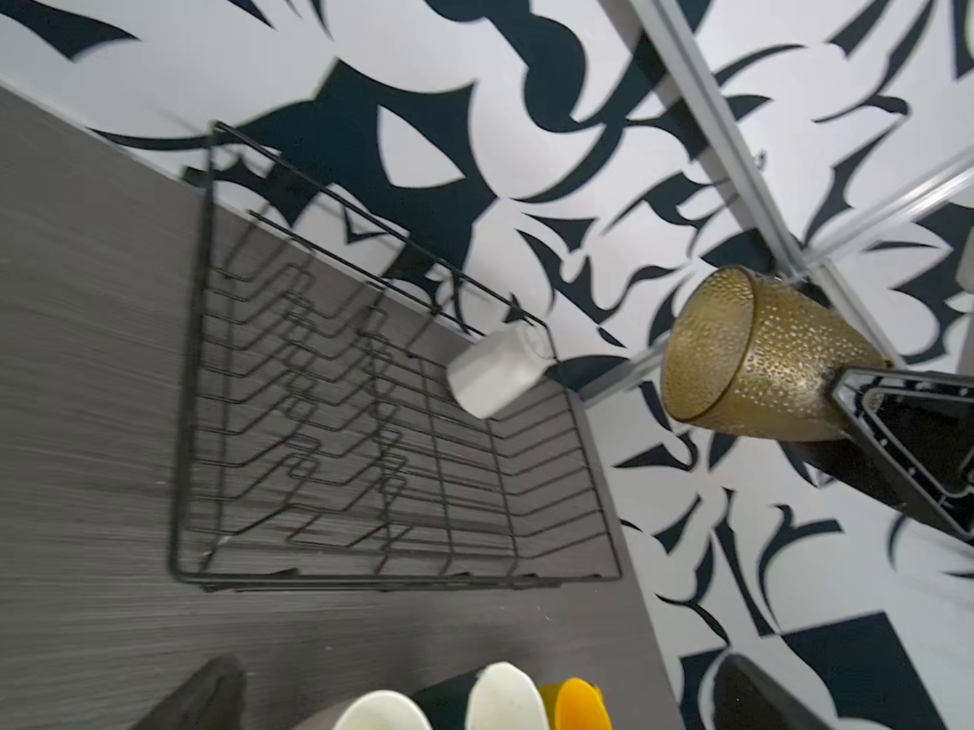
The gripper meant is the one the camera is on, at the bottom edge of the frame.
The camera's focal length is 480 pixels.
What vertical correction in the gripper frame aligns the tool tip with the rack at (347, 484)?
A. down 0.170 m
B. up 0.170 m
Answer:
A.
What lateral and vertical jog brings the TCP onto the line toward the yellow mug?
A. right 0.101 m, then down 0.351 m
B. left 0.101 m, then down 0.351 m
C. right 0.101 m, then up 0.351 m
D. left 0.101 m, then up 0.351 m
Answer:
A.
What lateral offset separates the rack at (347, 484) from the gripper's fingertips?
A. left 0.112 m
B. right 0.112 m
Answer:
A.
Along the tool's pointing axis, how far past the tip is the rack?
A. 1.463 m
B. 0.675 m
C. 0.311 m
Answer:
C.
